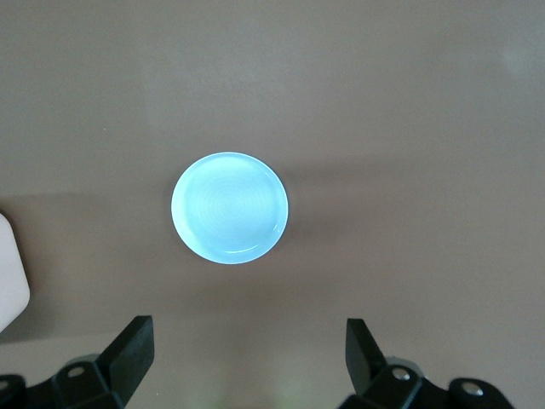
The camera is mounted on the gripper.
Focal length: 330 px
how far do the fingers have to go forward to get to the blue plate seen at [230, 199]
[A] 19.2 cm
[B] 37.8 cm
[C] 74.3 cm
B
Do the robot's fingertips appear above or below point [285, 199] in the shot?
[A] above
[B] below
B
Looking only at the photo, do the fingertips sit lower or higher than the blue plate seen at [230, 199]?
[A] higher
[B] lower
B
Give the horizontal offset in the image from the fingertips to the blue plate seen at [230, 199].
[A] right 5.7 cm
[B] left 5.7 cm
B
